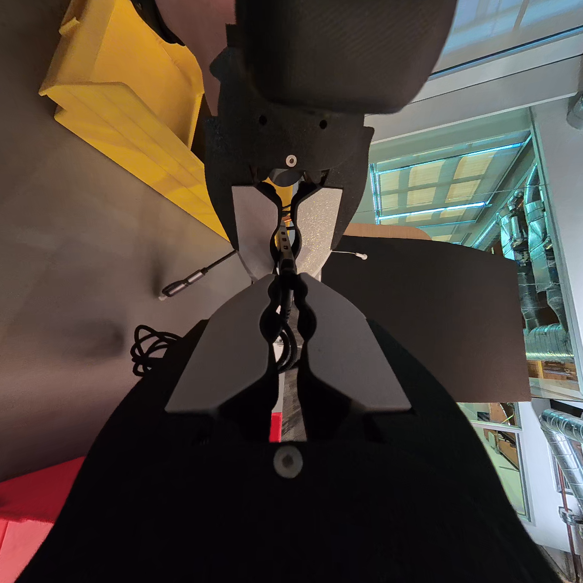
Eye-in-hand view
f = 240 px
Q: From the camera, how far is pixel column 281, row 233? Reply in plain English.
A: Around 0.185m.
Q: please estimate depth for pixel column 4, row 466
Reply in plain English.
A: Approximately 0.178m.
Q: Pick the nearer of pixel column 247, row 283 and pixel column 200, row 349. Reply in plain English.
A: Pixel column 200, row 349, I think.
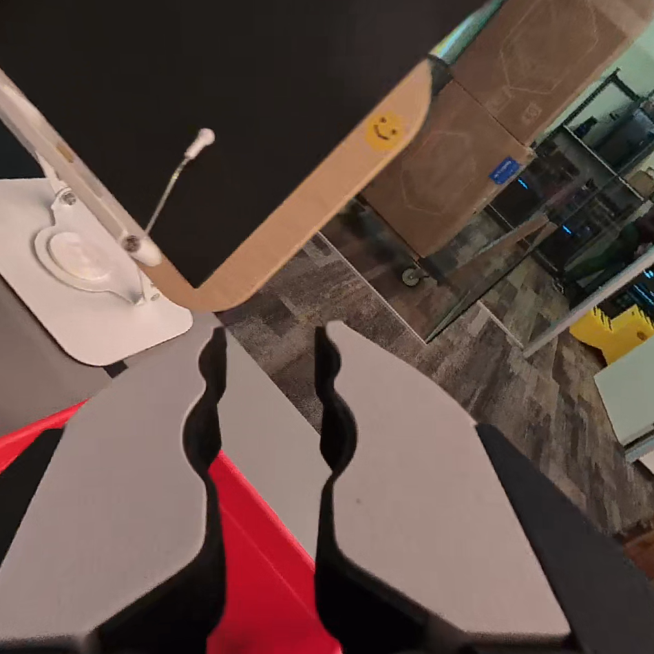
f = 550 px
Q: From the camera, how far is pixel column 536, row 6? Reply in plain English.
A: Around 2.695m.
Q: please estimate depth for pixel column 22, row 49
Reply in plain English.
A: Approximately 0.403m.
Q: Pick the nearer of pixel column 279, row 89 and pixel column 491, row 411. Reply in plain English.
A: Pixel column 279, row 89, I think.
